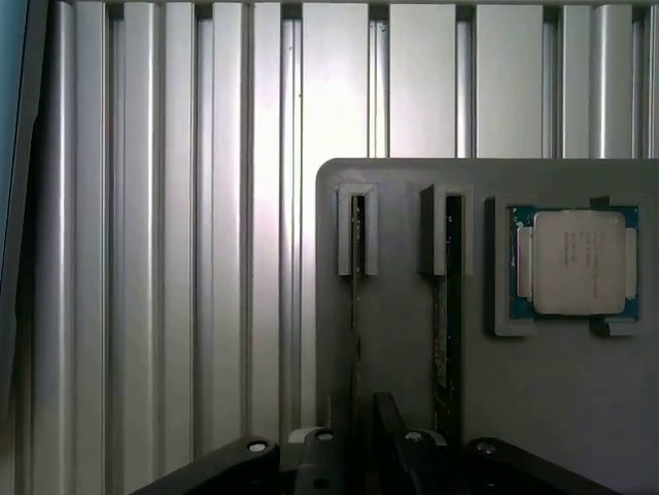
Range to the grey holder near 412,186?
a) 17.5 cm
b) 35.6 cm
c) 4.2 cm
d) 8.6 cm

a

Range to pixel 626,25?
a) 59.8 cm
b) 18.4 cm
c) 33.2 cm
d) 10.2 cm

b

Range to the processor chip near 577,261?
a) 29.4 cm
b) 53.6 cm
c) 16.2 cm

c

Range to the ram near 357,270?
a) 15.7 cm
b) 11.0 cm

a

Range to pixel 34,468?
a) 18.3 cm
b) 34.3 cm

a

